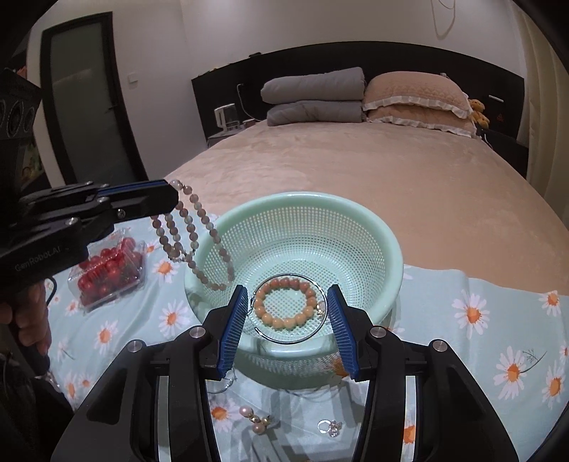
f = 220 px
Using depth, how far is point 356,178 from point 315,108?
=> About 0.877 meters apart.
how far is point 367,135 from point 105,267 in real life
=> About 0.946 meters, straight-line.
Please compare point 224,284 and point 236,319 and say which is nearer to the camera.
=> I'd say point 236,319.
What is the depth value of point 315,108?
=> Somewhere near 1.095 meters.
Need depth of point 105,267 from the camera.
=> It's about 0.289 meters away.
